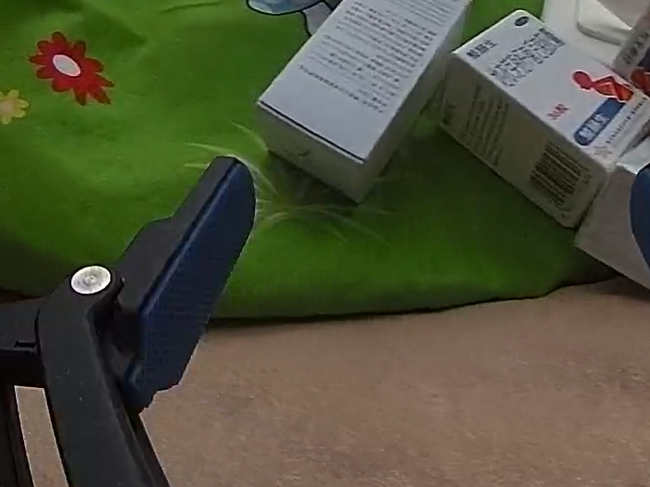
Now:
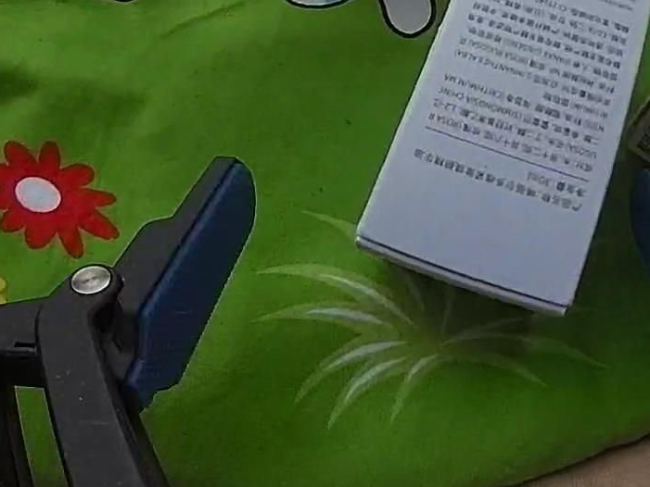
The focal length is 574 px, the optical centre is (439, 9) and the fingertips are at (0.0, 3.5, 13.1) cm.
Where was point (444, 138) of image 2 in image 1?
[316, 63]
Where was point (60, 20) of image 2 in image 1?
out of view
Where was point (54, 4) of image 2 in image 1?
out of view
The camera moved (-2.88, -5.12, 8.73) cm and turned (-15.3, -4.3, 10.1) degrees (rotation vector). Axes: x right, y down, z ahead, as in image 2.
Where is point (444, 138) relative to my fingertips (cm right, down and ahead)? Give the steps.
Match in image 1: (316, 63)
Lens distortion: small
With the camera's turn undone = (316, 63) rotated by (15.3, 4.3, -10.1) degrees = (358, -73)
Disparity in y = -73 - 138 = -211 px
Pixels from centre = -73 - 9 = -82 px
Depth = (focal length * move down - pixels from centre * move ahead) / disparity = (574 * (-5.12) - (-82) * 8.73) / (-211) = (-2938.88 - (-715.86)) / (-211) = -2223.02 / (-211) = 10.5 cm
Right of the camera = (x - centre x) * depth / focal length = (444 - 439) * 10.5 / 574 = 0.1 cm
Down from the camera = (y - centre y) * depth / focal length = (138 - 9) * 10.5 / 574 = 2.4 cm
Offset = (right, down, depth) - fingertips = (0.1, 2.4, 10.5) - (0.0, 3.5, 13.1) = (0.1, -1.1, -2.6) cm
Between the fingers? maybe
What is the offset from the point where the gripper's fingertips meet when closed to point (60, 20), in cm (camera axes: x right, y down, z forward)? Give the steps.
Match in image 1: out of view, so can't triangulate
Estimated depth ~ 14.1 cm
Right of the camera ~ -11.1 cm
Down from the camera ~ 0.3 cm
Offset = (right, down, depth) - fingertips = (-11.1, 0.3, 14.1) - (0.0, 3.5, 13.1) = (-11.1, -3.2, 1.0) cm
Between the fingers? no
